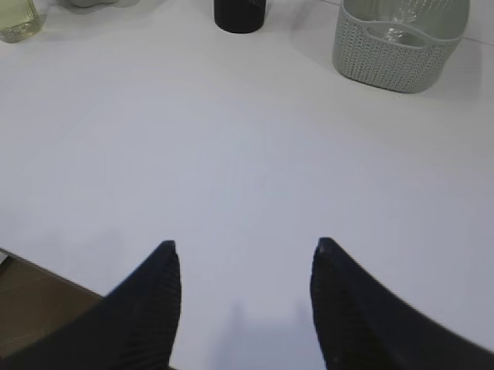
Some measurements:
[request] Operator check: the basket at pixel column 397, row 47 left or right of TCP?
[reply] right
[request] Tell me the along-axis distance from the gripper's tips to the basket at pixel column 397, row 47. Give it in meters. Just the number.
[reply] 0.37
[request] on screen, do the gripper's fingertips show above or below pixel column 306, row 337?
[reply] above
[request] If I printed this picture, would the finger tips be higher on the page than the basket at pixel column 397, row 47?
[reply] no
